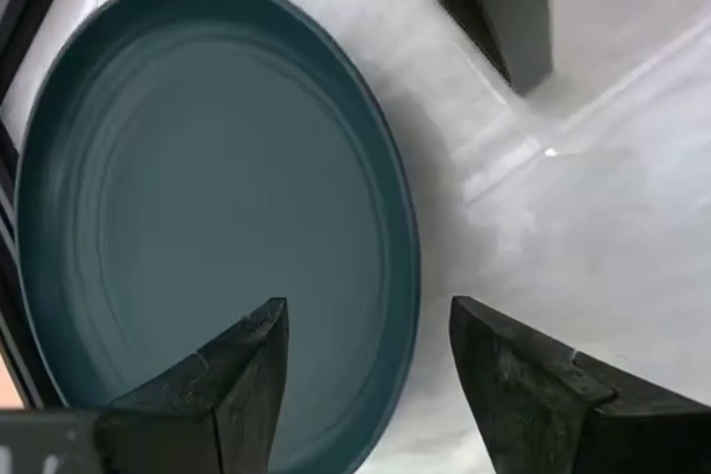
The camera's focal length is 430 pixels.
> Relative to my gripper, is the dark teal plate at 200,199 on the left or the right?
left
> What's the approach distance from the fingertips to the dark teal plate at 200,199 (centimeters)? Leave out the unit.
8.0
